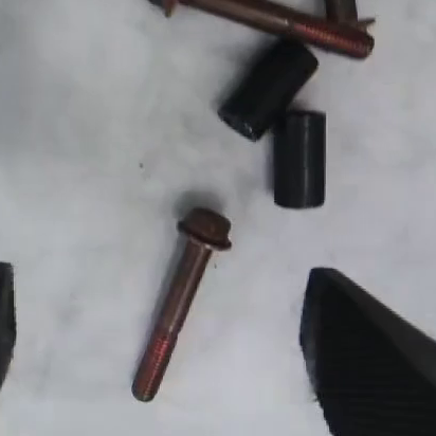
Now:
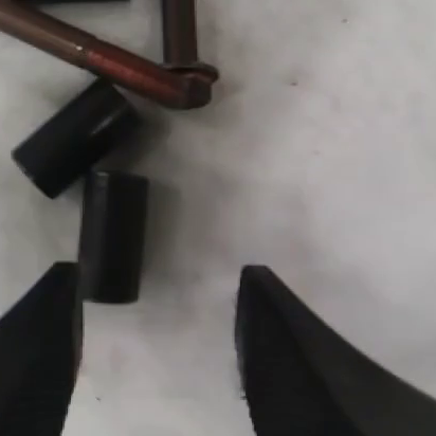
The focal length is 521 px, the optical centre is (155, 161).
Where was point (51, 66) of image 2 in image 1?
[228, 30]
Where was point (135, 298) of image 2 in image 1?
[323, 202]
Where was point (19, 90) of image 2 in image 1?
[204, 55]
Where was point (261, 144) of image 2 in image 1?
[389, 68]
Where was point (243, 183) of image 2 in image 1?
[377, 100]
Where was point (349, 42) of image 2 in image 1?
out of view
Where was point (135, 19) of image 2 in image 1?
out of view
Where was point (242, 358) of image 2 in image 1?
on the gripper
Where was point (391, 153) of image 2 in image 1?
out of view
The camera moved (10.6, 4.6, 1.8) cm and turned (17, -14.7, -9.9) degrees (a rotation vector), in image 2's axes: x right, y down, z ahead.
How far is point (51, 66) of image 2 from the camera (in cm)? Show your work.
In image 1: (228, 30)
Lens distortion: small
Without the rotation = (228, 30) rotated by (-17, 14.7, 9.9) degrees = (378, 211)
Parallax in x = 378 - 51 = 327 px
Pixels from centre = 378 - 155 = 223 px
Depth = (focal length · move right - pixels from centre · move ahead) / parallax = (521 · 10.6 - 223 · 1.8) / 327 = (5522.6 - 401.4) / 327 = 5121.2 / 327 = 15.7 cm
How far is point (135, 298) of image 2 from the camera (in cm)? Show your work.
In image 1: (323, 202)
Lens distortion: small
Without the rotation = (323, 202) rotated by (-17, 14.7, 9.9) degrees = (484, 433)
Parallax in x = 484 - 135 = 349 px
Pixels from centre = 484 - 155 = 329 px
Depth = (focal length · move right - pixels from centre · move ahead) / parallax = (521 · 10.6 - 329 · 1.8) / 349 = (5522.6 - 592.2) / 349 = 4930.4 / 349 = 14.1 cm
